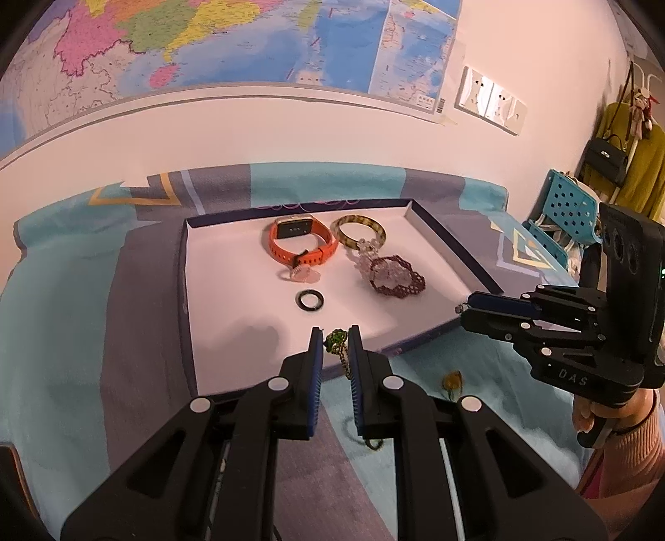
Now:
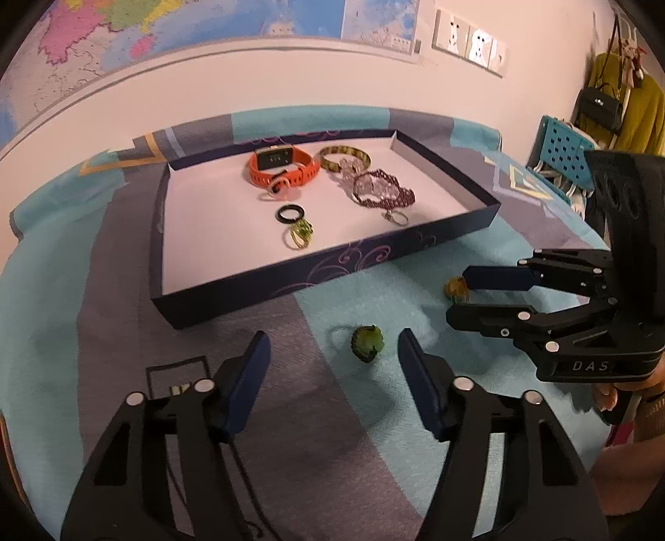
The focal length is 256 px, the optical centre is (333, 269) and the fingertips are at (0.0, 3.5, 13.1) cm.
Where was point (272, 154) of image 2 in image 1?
[292, 224]
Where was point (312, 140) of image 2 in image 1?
[331, 209]
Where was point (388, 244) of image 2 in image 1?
[401, 347]
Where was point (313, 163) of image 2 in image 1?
[333, 241]
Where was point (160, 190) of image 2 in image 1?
[180, 255]
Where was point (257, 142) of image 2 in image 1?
[278, 208]
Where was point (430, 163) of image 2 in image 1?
[441, 239]
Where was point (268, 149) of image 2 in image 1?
[289, 219]
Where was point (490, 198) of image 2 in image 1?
[492, 282]
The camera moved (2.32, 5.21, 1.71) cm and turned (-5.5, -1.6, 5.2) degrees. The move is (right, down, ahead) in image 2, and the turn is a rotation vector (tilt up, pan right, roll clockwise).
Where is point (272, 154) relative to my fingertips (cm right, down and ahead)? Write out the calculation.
Same point in image 1: (292, 224)
Lens distortion: too large to triangulate
Depth by eye ≈ 24.6 cm
Right of the camera ≈ -6.4 cm
Down from the camera ≈ -12.1 cm
From the fingertips = (right, down, depth) − fingertips = (-6.4, -12.1, 24.6) − (0.0, 3.5, 13.1) = (-6.4, -15.6, 11.5) cm
Between the fingers? no
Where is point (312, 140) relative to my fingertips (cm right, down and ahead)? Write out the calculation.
Same point in image 1: (331, 209)
Lens distortion: too large to triangulate
Depth by eye ≈ 27.7 cm
Right of the camera ≈ -2.5 cm
Down from the camera ≈ -15.3 cm
From the fingertips = (right, down, depth) − fingertips = (-2.5, -15.3, 27.7) − (0.0, 3.5, 13.1) = (-2.5, -18.8, 14.6) cm
Between the fingers? no
